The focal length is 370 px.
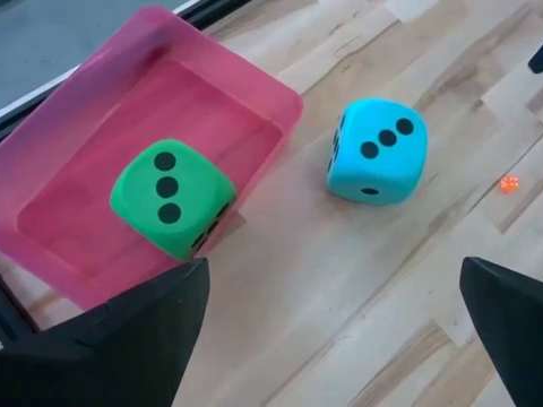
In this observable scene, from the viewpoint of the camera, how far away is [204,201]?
0.981 feet

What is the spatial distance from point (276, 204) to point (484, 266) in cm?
29.9

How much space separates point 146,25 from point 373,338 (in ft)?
1.250

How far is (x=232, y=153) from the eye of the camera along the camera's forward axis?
39.6 centimetres

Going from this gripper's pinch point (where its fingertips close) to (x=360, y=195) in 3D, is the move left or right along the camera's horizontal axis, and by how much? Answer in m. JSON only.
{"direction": "right", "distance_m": 0.068}

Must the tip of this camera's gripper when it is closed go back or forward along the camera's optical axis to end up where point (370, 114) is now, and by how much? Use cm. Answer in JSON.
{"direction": "forward", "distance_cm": 22.3}

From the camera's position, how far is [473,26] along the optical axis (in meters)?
0.461

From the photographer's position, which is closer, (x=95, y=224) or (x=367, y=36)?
(x=95, y=224)

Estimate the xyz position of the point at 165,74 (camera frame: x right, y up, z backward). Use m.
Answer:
(-0.115, 0.142, -0.415)

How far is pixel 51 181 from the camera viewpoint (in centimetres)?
38.0

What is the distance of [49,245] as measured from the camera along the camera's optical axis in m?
0.364

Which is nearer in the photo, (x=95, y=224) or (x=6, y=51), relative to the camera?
(x=95, y=224)

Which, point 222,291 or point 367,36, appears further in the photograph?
point 367,36

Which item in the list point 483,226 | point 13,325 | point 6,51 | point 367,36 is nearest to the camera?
point 13,325

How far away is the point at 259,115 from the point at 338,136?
0.106 metres

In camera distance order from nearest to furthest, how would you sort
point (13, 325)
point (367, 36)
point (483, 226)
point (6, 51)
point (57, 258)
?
point (13, 325) → point (57, 258) → point (483, 226) → point (367, 36) → point (6, 51)

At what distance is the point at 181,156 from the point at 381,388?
28.3 centimetres

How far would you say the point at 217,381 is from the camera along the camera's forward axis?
1.114 feet

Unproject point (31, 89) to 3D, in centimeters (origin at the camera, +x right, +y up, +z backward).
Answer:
(-82.0, 39.0, -132.9)

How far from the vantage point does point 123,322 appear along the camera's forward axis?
6.9 centimetres

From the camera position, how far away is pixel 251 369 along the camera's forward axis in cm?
34.3

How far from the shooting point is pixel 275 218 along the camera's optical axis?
1.253 ft

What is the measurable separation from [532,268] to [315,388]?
27.2cm

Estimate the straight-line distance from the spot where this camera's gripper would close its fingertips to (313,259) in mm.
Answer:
268

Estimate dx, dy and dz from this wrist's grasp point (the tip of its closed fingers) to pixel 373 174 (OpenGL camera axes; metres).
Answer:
(0.070, 0.045, -0.208)

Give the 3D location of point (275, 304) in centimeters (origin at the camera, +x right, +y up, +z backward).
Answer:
(0.5, -9.9, -35.9)
